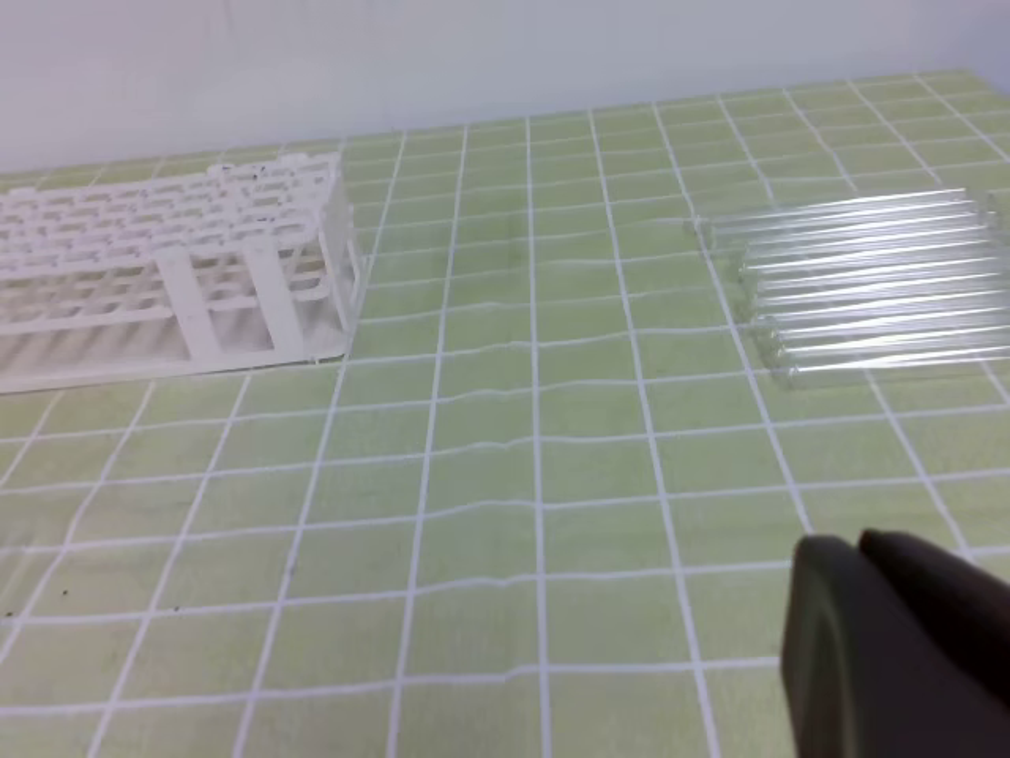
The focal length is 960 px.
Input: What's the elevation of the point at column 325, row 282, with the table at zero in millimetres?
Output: It's 35 mm up.
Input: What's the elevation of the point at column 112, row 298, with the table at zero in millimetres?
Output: It's 44 mm up.
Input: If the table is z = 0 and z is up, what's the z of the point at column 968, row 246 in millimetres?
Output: Its height is 0 mm.
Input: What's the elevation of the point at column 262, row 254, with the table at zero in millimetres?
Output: It's 61 mm up.
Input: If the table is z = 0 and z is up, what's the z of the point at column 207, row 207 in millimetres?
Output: It's 64 mm up.
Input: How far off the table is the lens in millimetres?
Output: The camera is at 241 mm.
